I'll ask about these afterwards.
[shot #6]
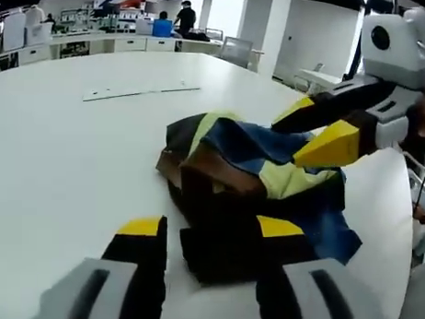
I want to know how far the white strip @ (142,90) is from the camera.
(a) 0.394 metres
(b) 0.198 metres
(a) 0.394 metres
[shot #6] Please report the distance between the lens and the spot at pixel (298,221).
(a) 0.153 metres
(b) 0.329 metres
(a) 0.153 metres
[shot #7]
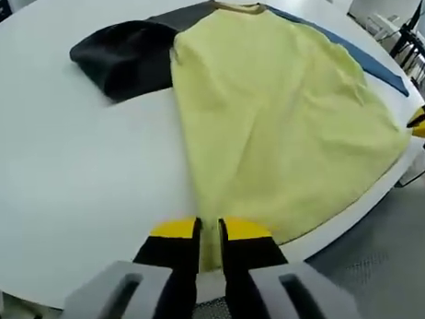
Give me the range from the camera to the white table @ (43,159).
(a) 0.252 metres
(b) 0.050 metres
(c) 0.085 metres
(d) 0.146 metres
(d) 0.146 metres
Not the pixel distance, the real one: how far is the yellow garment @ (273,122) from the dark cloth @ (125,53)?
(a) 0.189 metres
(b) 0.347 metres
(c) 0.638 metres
(a) 0.189 metres
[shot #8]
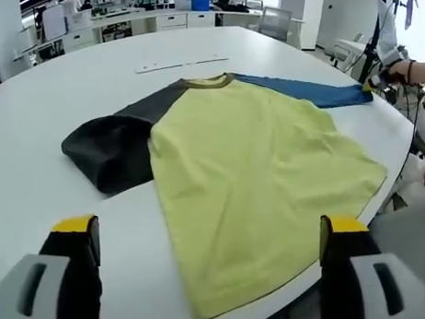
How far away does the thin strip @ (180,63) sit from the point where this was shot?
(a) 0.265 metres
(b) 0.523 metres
(b) 0.523 metres
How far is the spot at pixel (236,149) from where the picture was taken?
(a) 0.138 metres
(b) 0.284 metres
(b) 0.284 metres
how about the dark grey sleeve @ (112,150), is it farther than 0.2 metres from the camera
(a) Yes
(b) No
(a) Yes
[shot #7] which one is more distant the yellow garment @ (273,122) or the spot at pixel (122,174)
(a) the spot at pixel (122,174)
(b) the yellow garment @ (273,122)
(b) the yellow garment @ (273,122)
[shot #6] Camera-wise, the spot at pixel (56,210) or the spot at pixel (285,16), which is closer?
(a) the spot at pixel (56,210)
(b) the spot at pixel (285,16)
(a) the spot at pixel (56,210)
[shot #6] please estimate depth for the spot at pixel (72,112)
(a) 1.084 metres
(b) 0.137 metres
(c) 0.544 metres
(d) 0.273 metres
(d) 0.273 metres
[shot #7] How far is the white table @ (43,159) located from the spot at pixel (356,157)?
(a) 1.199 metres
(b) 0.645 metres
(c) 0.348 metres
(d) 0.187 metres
(c) 0.348 metres
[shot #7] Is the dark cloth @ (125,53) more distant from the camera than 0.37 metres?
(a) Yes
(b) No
(b) No
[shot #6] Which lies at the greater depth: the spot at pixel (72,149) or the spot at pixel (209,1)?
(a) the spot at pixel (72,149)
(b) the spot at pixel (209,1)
(b) the spot at pixel (209,1)
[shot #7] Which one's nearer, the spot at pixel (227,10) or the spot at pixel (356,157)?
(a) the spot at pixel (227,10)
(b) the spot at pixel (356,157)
(b) the spot at pixel (356,157)
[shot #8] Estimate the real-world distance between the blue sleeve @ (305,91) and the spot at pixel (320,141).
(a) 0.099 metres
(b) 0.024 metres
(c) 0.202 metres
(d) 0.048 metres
(c) 0.202 metres
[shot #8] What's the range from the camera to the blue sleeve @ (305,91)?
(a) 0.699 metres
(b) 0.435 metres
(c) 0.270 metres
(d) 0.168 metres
(b) 0.435 metres
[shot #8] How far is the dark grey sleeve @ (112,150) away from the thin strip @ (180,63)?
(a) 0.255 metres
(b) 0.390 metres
(b) 0.390 metres
